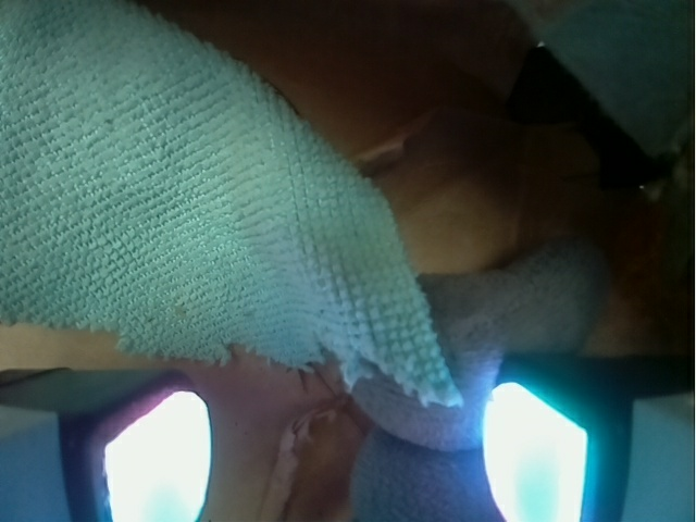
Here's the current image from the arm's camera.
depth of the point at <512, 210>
approximately 3.6 in

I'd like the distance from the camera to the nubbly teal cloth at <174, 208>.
approximately 2.9 in

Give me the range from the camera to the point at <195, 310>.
approximately 3.2 in

